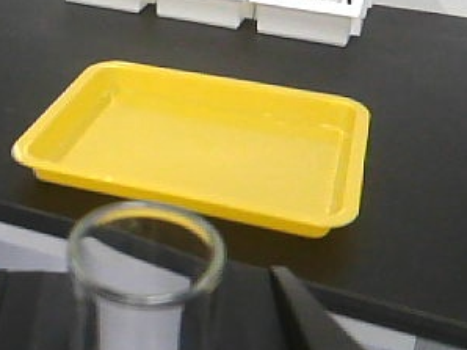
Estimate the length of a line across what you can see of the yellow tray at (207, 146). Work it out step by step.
Actual size ≈ 33.3 cm
Opposite edges: (40, 119), (363, 172)
Size in pixels = √((363 − 40)² + (172 − 119)²) = 327 px
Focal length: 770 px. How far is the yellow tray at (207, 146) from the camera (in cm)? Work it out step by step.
Depth = focal length × actual size ÷ size in pixels = 770 × 33.3 ÷ 327 = 78.4 cm
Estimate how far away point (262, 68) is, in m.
1.04
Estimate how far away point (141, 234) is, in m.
0.10
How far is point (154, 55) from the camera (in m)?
1.07
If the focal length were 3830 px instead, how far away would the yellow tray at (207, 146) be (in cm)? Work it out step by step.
Depth = focal length × actual size ÷ size in pixels = 3830 × 33.3 ÷ 327 = 390.0 cm
